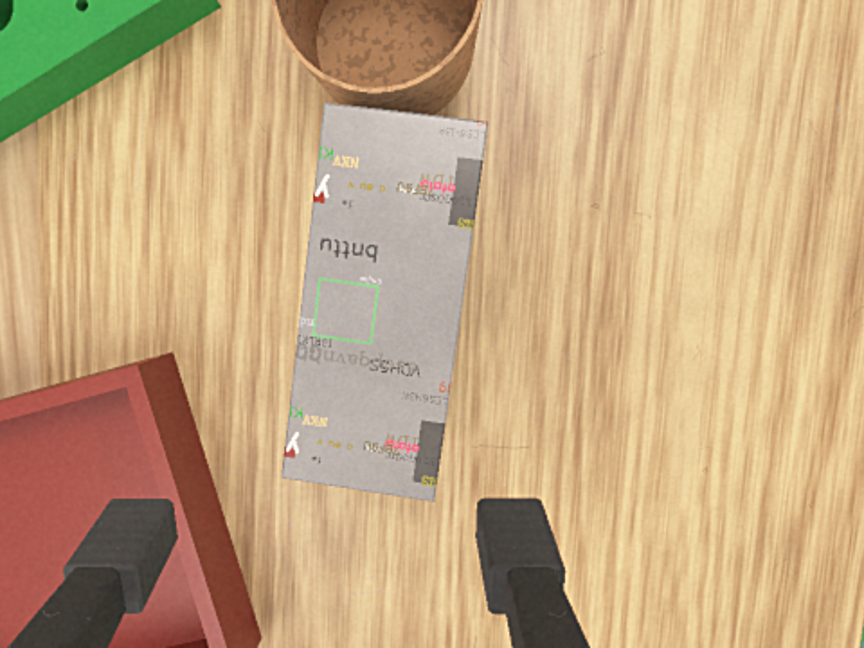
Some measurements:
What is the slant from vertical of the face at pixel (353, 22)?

Approximately 90 deg

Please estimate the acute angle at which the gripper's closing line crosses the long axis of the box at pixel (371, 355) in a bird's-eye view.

Approximately 82 deg

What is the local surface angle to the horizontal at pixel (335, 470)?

Approximately 0 deg

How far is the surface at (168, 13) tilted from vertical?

Approximately 0 deg

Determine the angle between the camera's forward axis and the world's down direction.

Approximately 7 deg

